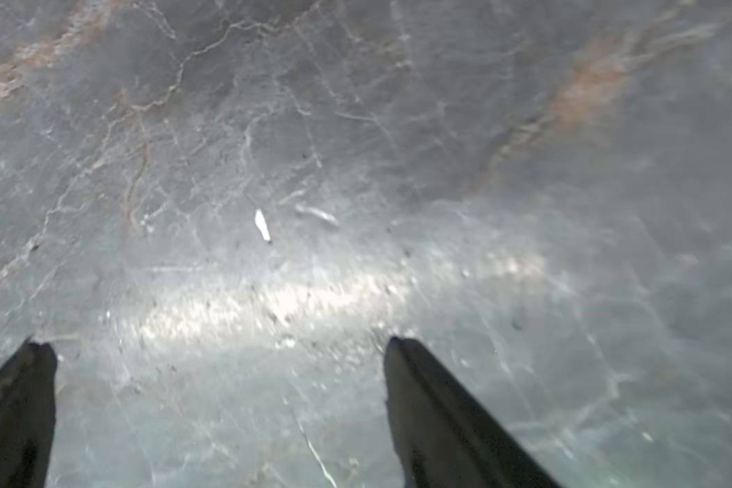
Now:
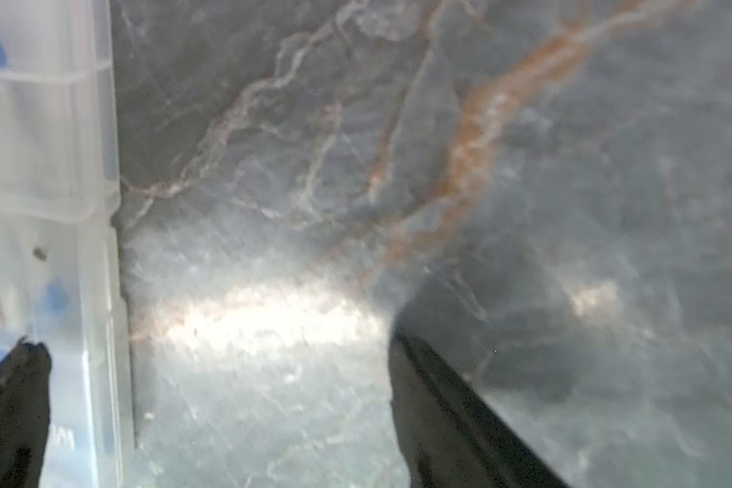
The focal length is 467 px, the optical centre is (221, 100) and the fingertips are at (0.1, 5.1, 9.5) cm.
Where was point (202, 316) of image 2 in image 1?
[0, 78]
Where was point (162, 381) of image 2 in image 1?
out of view
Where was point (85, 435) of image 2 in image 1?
out of view
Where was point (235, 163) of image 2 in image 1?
out of view
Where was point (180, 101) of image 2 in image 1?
out of view
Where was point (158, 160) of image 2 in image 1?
out of view
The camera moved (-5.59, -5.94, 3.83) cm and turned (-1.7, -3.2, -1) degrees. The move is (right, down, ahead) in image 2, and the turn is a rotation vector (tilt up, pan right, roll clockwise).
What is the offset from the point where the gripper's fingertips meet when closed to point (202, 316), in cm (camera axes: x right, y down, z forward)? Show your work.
Match in image 1: (0, 78)
Lens distortion: small
With the camera's turn undone = (0, 78) rotated by (1.7, 3.2, 1) degrees = (31, 61)
Shift in y = 61 - 316 = -255 px
Pixels from centre = 61 - 100 = -39 px
Depth = (focal length · move down - pixels from centre · move ahead) / shift = (467 · (-5.94) - (-39) · 3.83) / (-255) = (-2773.98 - (-149.37)) / (-255) = -2624.61 / (-255) = 10.3 cm
Right of the camera ≈ -0.4 cm
Down from the camera ≈ 4.5 cm
Offset = (right, down, depth) - fingertips = (-0.4, 4.5, 10.3) - (0.1, 5.1, 9.5) = (-0.5, -0.6, 0.8) cm
Between the fingers? maybe
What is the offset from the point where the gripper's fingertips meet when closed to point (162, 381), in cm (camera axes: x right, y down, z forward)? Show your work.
Match in image 1: out of view, so can't triangulate
Estimated depth ≈ 11.9 cm
Right of the camera ≈ -1.5 cm
Down from the camera ≈ 6.7 cm
Offset = (right, down, depth) - fingertips = (-1.5, 6.7, 11.9) - (0.1, 5.1, 9.5) = (-1.6, 1.6, 2.4) cm
Between the fingers? no
